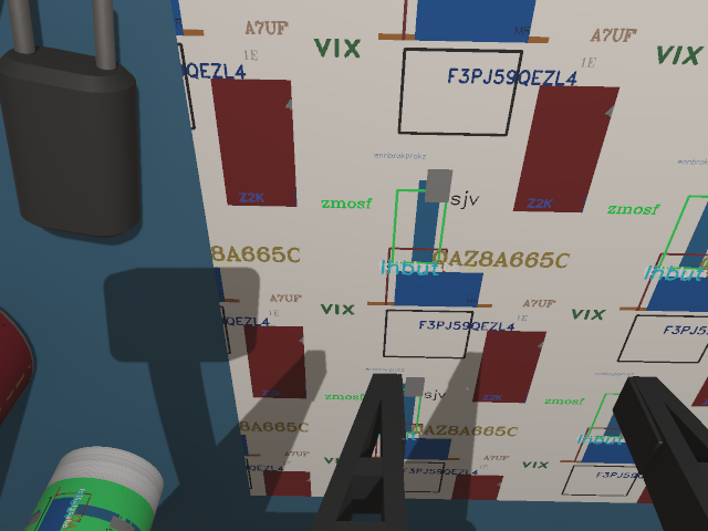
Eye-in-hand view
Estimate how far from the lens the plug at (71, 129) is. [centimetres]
In this image, the depth of the plug at (71, 129) is roughly 13.3 centimetres.

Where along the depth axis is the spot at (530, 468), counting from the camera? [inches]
From the lens, the spot at (530, 468) is about 9.5 inches away.

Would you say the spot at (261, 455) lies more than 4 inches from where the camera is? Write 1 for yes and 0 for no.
1

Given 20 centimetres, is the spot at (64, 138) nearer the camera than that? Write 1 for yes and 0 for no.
1

